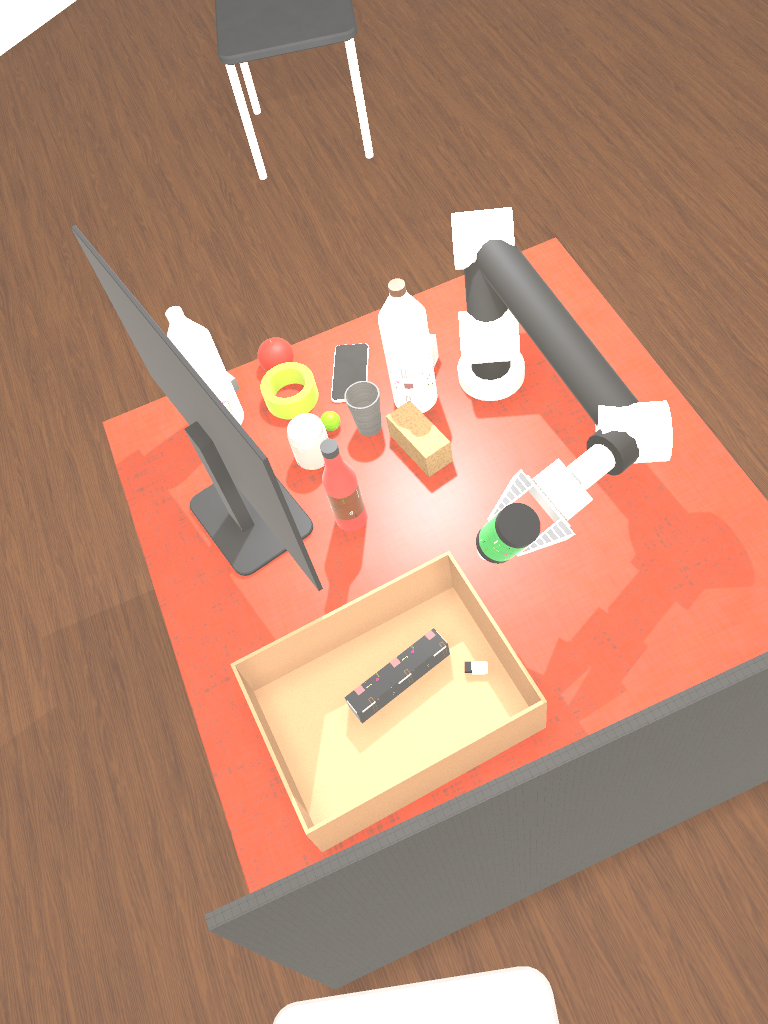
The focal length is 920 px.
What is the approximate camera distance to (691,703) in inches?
47.10

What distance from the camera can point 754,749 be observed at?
1617 millimetres

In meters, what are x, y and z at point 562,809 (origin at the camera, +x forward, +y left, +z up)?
(1.383, -0.268, -0.447)

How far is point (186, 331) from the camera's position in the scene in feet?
5.424

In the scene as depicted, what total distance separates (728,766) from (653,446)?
2.006ft

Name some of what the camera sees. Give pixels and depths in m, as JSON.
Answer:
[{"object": "box", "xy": [419, 438], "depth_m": 1.722}, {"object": "plug", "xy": [476, 667], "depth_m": 1.519}]

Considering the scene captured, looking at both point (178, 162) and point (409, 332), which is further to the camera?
point (178, 162)

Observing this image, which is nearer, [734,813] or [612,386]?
[612,386]

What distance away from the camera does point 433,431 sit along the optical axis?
5.663 feet

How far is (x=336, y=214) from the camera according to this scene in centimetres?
307.7

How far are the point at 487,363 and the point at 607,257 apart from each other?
124.6 cm

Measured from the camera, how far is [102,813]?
2.113m

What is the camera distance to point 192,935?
76.69 inches

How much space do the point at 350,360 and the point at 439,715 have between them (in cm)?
78.8

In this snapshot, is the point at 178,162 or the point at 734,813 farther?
the point at 178,162

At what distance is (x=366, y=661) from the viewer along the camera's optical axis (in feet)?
5.142

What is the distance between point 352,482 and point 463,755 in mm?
502

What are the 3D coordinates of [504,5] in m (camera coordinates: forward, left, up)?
(3.579, -0.468, 1.969)
